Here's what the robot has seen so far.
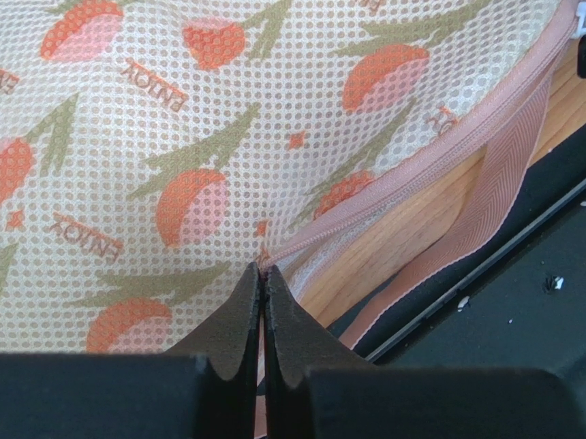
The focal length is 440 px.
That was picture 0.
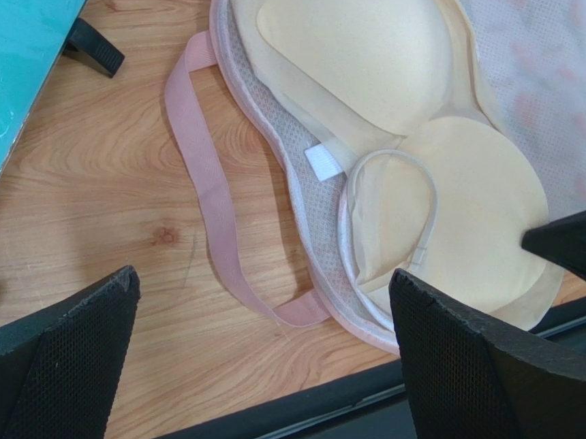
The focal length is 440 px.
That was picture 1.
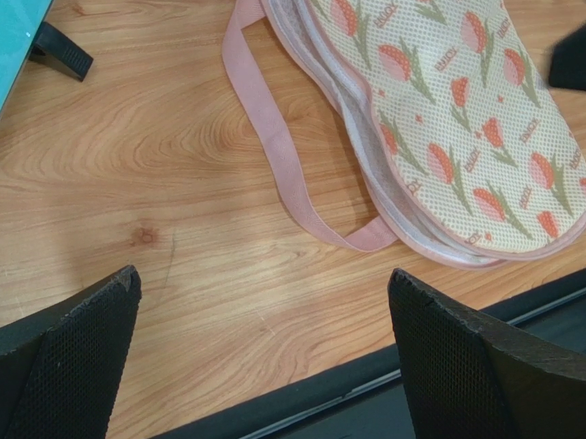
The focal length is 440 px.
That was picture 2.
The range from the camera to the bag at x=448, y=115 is 12.5 in.
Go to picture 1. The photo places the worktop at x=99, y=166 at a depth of 9.8 in.
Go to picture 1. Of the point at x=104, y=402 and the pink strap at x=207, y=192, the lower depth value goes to the point at x=104, y=402.
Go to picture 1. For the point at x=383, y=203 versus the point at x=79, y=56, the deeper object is the point at x=383, y=203.
